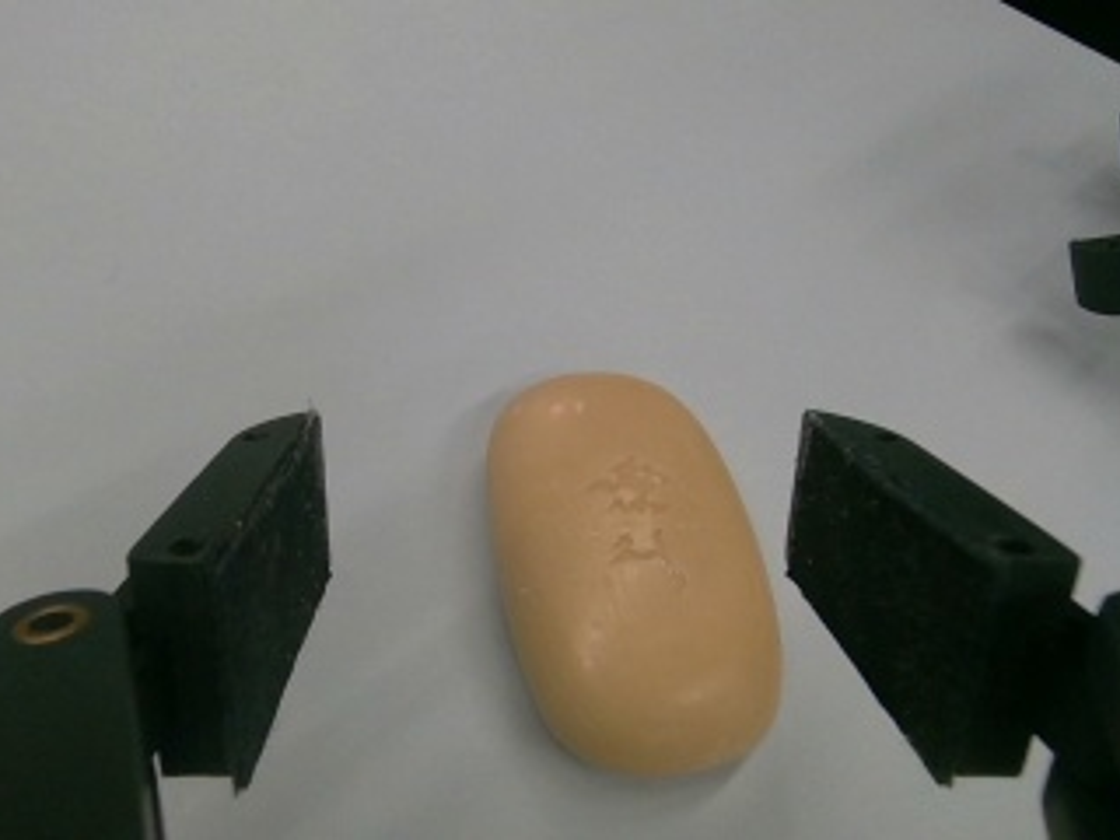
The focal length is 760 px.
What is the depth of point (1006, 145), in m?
0.302
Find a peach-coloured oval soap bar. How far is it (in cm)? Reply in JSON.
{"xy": [631, 572], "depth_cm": 15.5}
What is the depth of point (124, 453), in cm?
18.2
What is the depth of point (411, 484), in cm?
18.7
